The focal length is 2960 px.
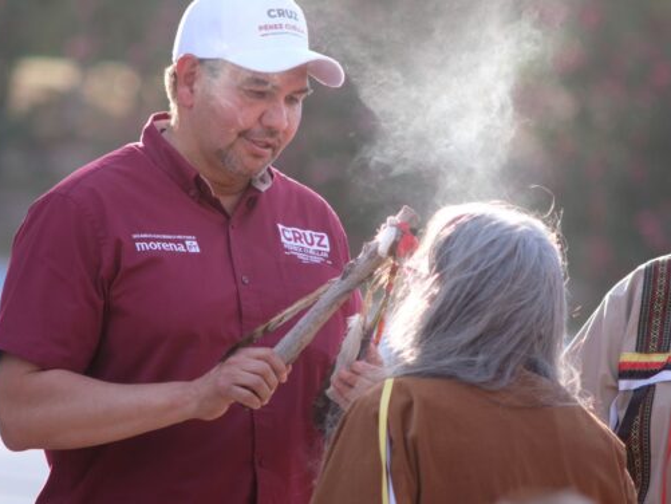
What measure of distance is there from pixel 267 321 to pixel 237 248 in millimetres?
213

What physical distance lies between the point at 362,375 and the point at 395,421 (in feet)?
3.34

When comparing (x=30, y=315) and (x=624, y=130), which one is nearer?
(x=30, y=315)

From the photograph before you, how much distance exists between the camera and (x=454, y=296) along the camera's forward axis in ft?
19.3

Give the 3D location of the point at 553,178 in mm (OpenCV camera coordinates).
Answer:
(1903, -636, 25840)

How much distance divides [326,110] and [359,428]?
19726mm

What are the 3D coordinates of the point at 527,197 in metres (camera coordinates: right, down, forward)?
(1.53, -0.43, 23.61)

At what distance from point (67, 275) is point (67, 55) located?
107ft

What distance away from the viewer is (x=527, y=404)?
587 cm

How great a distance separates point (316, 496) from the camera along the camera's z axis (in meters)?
5.84

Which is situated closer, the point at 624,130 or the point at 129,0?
the point at 624,130

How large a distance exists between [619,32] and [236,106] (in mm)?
19465

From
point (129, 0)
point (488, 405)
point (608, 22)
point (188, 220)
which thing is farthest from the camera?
point (129, 0)

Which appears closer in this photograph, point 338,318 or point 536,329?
point 536,329

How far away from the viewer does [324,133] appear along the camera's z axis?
25.9m

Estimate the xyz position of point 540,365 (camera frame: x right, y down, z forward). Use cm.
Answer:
(41, 23, 598)

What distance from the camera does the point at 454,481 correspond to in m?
5.71

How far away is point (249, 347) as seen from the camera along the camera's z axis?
680 centimetres

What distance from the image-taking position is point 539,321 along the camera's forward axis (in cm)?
593

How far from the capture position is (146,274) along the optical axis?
684cm

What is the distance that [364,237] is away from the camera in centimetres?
1714

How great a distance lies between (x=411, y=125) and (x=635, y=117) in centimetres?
1828

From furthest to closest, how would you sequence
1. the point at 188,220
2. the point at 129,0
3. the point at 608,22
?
1. the point at 129,0
2. the point at 608,22
3. the point at 188,220
